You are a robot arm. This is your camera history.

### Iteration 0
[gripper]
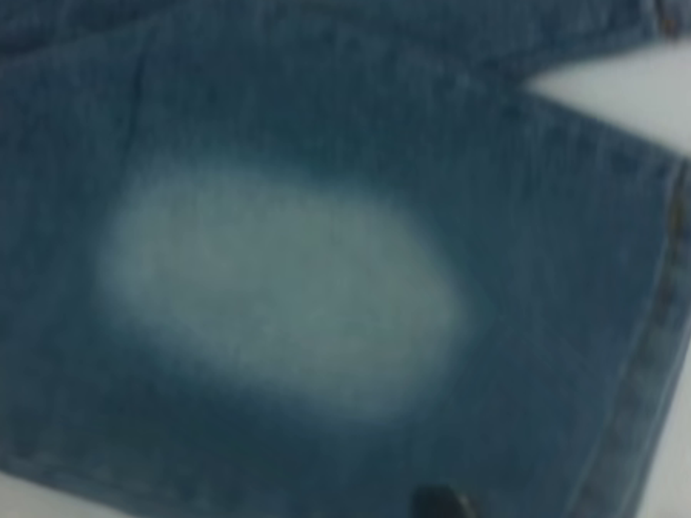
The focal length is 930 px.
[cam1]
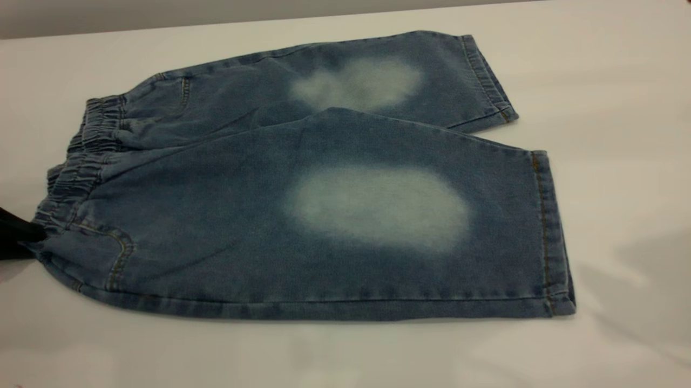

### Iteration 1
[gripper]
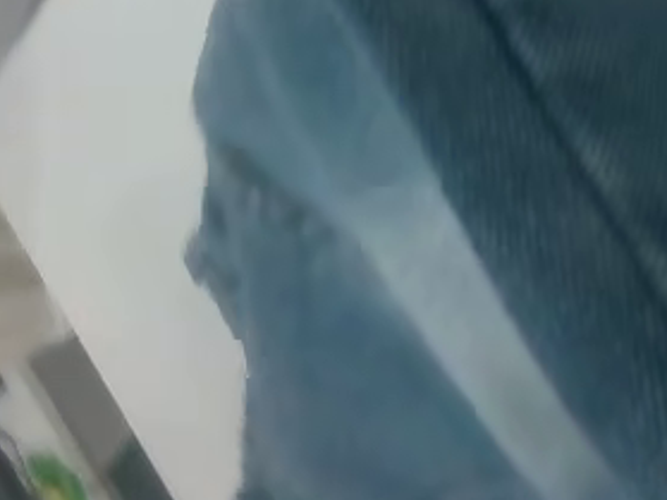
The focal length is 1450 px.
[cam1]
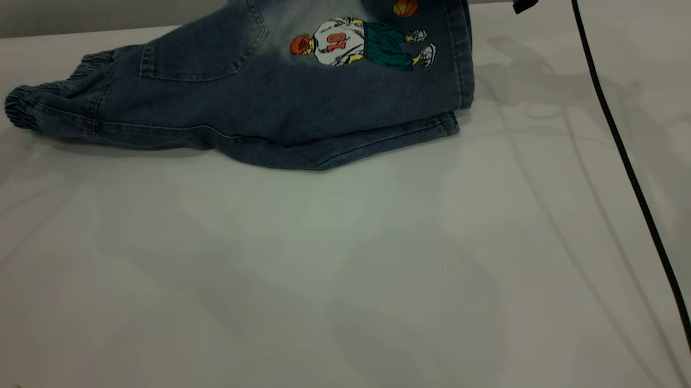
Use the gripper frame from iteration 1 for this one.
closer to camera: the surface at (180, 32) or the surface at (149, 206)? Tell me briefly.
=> That's the surface at (180, 32).
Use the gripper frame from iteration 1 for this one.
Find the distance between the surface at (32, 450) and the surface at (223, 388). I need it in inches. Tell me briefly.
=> About 34.0 inches, straight-line.
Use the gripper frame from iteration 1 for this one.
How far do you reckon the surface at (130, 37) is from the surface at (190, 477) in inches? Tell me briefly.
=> Approximately 11.4 inches.
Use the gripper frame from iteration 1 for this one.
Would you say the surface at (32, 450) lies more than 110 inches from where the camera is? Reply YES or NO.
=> NO
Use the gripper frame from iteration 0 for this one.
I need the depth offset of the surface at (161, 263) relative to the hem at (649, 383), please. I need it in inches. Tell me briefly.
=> The gap is 2.9 inches.
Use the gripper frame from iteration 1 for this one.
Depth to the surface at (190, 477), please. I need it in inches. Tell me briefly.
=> The surface at (190, 477) sits about 29.8 inches away.
